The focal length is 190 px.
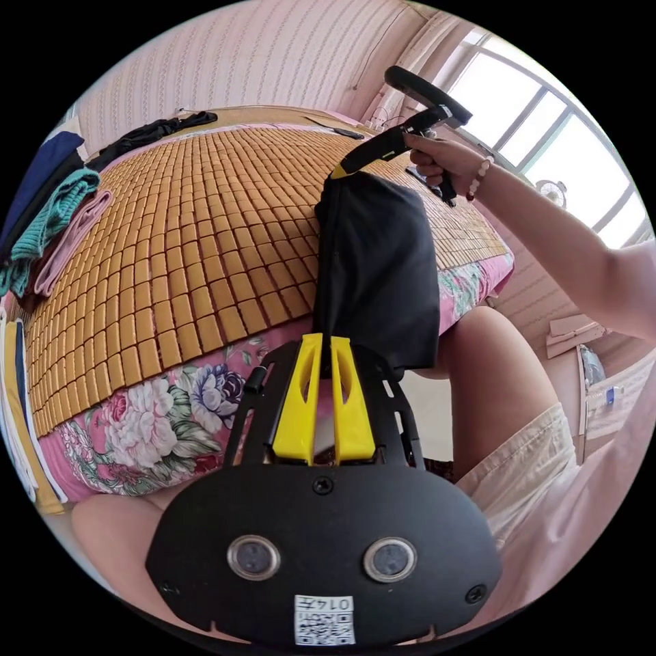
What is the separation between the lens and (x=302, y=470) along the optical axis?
49 millimetres

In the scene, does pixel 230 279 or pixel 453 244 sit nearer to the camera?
pixel 230 279

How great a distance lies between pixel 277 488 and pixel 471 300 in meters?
0.449

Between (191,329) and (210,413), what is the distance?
80 mm

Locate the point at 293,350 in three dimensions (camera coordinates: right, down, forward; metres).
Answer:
(-0.021, 0.009, 0.105)

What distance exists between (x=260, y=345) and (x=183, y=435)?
0.111m

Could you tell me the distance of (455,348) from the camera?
0.299 m

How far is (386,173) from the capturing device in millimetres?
448

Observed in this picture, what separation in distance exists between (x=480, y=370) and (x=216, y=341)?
33.6 cm

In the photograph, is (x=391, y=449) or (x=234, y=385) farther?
(x=234, y=385)

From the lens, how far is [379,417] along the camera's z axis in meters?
0.072

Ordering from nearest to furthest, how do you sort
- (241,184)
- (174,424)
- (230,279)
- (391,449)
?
(391,449) → (174,424) → (230,279) → (241,184)

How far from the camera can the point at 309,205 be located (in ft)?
0.900

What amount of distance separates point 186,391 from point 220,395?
1.30 inches

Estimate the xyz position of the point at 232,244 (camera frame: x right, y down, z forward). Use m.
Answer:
(-0.119, -0.108, 0.200)

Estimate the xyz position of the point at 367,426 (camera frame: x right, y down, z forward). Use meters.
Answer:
(0.014, 0.035, 0.069)

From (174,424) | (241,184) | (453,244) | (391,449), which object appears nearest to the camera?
(391,449)

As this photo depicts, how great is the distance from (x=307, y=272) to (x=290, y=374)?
155mm

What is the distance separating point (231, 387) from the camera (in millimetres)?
151

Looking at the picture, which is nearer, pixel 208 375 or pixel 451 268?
pixel 208 375

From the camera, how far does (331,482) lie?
47mm

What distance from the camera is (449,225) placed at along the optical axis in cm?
42.1

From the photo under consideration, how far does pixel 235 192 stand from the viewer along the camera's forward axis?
9.47 inches
